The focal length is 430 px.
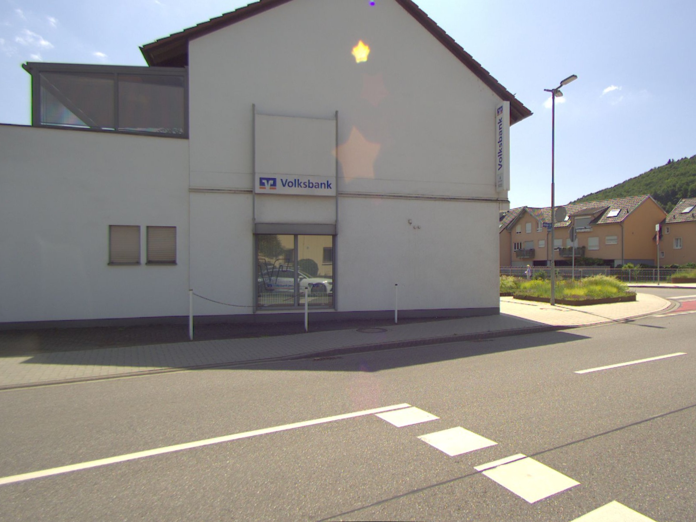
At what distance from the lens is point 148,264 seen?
1091cm

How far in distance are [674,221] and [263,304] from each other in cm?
5615

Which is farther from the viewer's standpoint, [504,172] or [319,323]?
[504,172]

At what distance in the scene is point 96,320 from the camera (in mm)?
10657

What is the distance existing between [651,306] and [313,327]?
12.3 meters

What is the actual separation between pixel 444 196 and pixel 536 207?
5677 cm

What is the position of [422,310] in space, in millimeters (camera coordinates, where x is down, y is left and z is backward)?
(1357, -2134, -12142)

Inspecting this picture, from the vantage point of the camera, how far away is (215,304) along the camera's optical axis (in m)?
11.2

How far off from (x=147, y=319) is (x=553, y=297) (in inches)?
569

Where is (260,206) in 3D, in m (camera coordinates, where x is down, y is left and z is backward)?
(-1.35, 2.27, -11.35)

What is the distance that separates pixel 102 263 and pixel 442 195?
897cm

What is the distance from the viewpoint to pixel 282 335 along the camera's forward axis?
935 centimetres

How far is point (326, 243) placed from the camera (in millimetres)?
12392

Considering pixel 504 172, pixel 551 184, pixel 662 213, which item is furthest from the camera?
pixel 662 213

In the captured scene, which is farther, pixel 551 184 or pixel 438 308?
pixel 551 184

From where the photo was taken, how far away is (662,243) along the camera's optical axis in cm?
5023

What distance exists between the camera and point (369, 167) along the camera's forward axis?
1201 cm

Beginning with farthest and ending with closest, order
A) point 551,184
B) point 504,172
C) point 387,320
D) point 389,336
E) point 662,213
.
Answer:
point 662,213 > point 551,184 > point 504,172 > point 387,320 > point 389,336

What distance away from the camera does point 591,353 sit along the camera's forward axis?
23.7 ft

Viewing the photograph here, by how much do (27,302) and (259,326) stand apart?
524cm

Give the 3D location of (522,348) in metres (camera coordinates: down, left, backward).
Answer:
(1.55, -3.23, -7.73)

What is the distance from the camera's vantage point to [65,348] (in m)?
8.09

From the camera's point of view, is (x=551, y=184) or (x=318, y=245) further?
(x=551, y=184)
